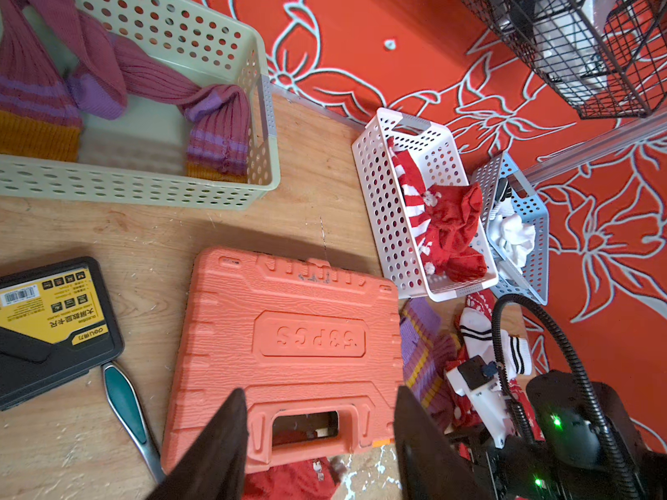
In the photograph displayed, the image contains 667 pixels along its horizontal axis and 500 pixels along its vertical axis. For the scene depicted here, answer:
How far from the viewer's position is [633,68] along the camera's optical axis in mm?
504

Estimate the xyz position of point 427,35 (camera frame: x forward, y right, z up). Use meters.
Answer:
(0.420, 0.140, 0.301)

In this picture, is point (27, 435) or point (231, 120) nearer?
point (27, 435)

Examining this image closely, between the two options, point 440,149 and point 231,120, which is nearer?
point 231,120

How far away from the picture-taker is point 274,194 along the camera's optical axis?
393mm

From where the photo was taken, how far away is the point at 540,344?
74.8cm

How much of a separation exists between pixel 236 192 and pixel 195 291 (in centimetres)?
10.5

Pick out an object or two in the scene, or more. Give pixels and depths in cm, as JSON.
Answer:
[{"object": "black case", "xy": [1, 341], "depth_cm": 19.7}]

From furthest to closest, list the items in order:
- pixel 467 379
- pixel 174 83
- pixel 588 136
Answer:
pixel 588 136 > pixel 467 379 > pixel 174 83

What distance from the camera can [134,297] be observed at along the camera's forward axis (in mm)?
270

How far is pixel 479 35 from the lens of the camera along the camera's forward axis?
426mm

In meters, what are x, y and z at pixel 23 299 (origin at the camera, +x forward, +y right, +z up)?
(0.208, -0.244, -0.036)

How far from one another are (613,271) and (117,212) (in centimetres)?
92.4

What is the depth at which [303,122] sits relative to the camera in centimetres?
45.9

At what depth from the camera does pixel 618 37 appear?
43.9 centimetres

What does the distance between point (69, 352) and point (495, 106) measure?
0.721 metres

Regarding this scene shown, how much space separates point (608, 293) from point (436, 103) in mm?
554

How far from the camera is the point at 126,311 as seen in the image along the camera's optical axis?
26.3 centimetres
